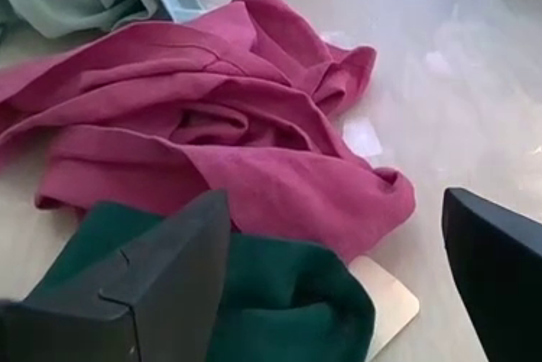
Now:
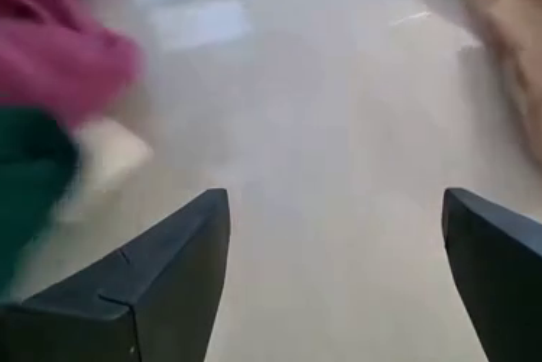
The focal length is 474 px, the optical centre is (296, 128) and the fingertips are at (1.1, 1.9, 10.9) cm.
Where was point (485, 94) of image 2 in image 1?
out of view
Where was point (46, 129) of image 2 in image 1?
[330, 264]
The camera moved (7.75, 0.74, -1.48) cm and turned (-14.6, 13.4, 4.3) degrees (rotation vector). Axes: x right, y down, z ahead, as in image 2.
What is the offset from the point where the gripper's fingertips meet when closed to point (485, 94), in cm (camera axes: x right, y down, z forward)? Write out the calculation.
Same point in image 1: out of view, so can't triangulate
Depth ≈ 26.7 cm
Right of the camera = (x − centre x) × depth / focal length = (485 − 296) × 26.7 / 474 = 10.6 cm
Down from the camera = (y − centre y) × depth / focal length = (94 − 128) × 26.7 / 474 = -1.9 cm
Offset = (right, down, depth) − fingertips = (10.6, -1.9, 26.7) − (1.1, 1.9, 10.9) = (9.5, -3.8, 15.8) cm
Is that point where the fingertips would close? no
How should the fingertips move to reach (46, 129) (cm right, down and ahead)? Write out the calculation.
Same point in image 1: (330, 264)
Lens distortion: small
With the camera's turn undone = (330, 264) rotated by (14.6, -13.4, -4.3) degrees = (224, 141)
Parallax in x = 224 − 46 = 178 px
Pixels from centre = 224 − 296 = -72 px
Depth = (focal length × move right − pixels from centre × move ahead) / parallax = (474 × 7.75 − (-72) × (-1.48)) / 178 = (3673.5 − 106.56) / 178 = 3566.94 / 178 = 20.0 cm
Right of the camera = (x − centre x) × depth / focal length = (46 − 296) × 20.0 / 474 = -10.5 cm
Down from the camera = (y − centre y) × depth / focal length = (129 − 128) × 20.0 / 474 = 0.0 cm
Offset = (right, down, depth) − fingertips = (-10.5, 0.0, 20.0) − (1.1, 1.9, 10.9) = (-11.6, -1.9, 9.1) cm
Is that point where the fingertips would close? no
